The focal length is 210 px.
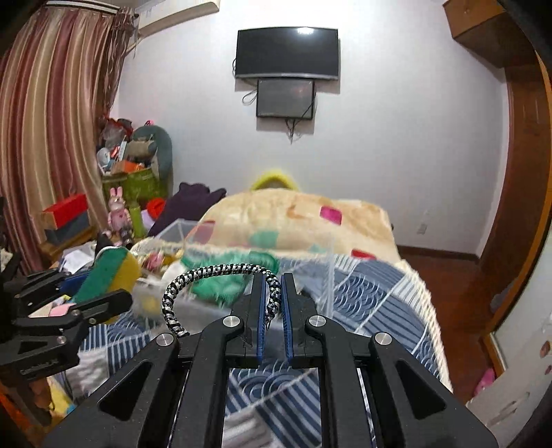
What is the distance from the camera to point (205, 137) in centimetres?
152.6

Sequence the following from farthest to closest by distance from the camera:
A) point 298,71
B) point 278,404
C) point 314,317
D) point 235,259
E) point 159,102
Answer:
1. point 159,102
2. point 298,71
3. point 235,259
4. point 278,404
5. point 314,317

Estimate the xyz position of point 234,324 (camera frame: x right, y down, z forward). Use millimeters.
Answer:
(-13, 36, 74)

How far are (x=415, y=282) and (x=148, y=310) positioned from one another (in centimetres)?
37.7

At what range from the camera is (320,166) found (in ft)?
4.816

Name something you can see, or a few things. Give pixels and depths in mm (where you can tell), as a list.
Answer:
- green cloth (221, 289): 188 mm
- cord (214, 272)

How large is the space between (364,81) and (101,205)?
2219mm

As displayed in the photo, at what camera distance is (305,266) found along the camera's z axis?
1.100 feet

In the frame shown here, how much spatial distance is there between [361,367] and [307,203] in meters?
0.758

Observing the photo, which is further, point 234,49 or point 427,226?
point 427,226

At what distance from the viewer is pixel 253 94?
1325 mm

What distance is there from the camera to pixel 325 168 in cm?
146.3

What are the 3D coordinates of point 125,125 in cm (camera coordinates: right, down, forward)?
(-129.1, -92.3, 141.6)

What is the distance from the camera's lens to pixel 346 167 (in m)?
1.427

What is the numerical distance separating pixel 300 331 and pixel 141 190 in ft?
5.526

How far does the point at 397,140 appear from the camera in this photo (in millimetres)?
1249

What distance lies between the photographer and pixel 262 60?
1139 mm

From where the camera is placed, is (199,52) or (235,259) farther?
(199,52)
